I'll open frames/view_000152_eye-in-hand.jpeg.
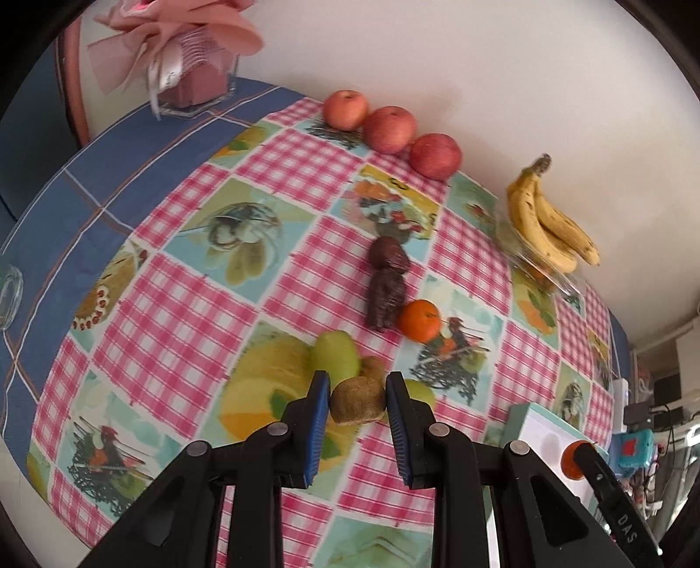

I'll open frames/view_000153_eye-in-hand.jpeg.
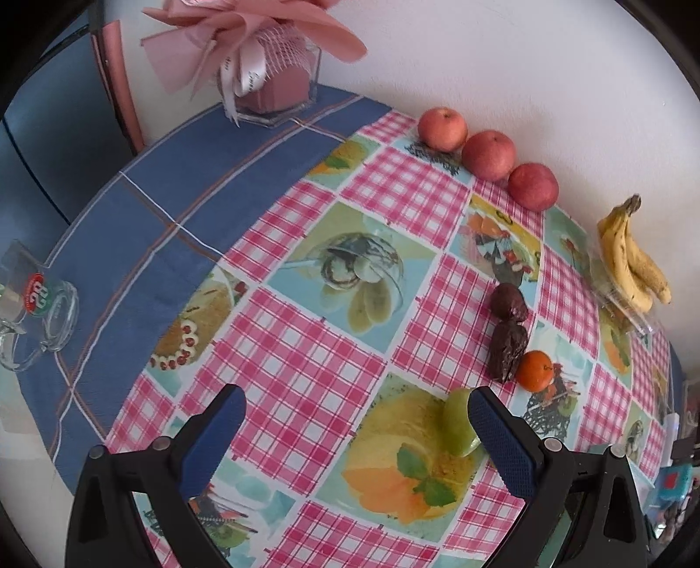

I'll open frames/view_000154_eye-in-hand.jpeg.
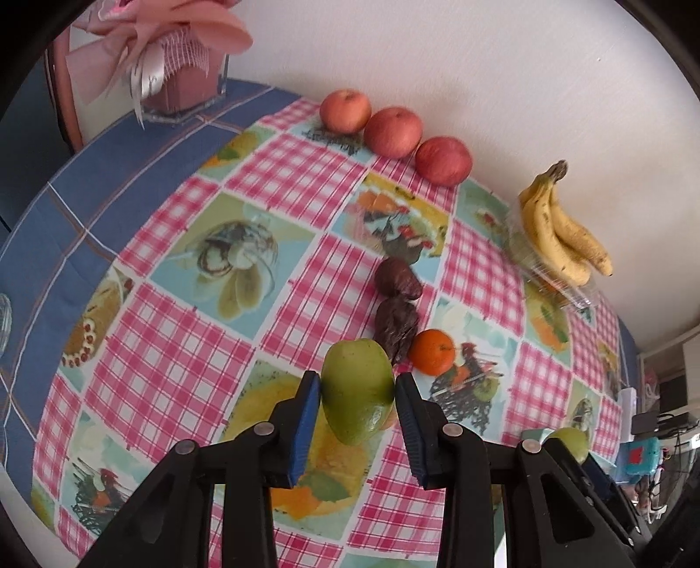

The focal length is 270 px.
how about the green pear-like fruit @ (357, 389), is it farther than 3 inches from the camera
Yes
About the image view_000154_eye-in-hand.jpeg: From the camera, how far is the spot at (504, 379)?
9.7 inches.
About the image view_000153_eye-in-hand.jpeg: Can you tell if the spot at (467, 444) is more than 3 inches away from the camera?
Yes
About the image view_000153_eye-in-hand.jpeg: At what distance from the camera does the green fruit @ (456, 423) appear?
That's 6.6 inches.
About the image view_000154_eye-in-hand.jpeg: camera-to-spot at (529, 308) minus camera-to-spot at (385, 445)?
3.9 inches, approximately.
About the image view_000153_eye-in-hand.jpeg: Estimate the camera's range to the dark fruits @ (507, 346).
Estimated at 7.8 inches.
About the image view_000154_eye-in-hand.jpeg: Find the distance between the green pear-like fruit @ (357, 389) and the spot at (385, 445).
Around 4.3 inches.
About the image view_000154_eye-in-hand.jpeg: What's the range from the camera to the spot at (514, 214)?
11.6 inches or so.
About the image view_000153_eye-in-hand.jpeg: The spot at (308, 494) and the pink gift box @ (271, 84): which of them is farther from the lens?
The more distant is the pink gift box @ (271, 84).
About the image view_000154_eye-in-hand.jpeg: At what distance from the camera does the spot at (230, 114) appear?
Approximately 11.3 inches.
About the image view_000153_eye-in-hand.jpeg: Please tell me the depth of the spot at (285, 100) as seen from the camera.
Approximately 11.6 inches.
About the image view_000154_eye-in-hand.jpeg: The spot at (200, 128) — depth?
Close to 10.4 inches.
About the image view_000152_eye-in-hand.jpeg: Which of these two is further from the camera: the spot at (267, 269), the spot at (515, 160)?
the spot at (515, 160)
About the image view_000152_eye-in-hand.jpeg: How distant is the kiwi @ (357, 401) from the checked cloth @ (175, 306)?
Around 7.1 inches.
